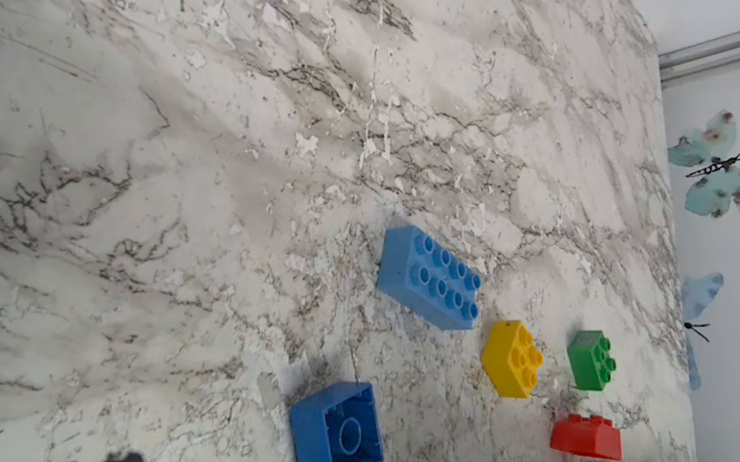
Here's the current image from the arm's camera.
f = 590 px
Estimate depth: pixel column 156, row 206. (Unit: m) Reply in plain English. Pixel column 156, row 206 has a depth from the camera of 0.222 m.
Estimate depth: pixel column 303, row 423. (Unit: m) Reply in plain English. Pixel column 303, row 423 has a depth from the camera of 0.252 m.
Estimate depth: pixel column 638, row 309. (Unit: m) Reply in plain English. Pixel column 638, row 309 has a depth from the camera of 0.634 m.
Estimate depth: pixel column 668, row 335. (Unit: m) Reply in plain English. Pixel column 668, row 335 has a depth from the camera of 0.702 m.
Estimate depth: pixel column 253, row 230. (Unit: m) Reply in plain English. Pixel column 253, row 230 has a depth from the camera of 0.256 m.
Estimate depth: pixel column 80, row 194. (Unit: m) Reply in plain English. Pixel column 80, row 194 has a depth from the camera of 0.200 m.
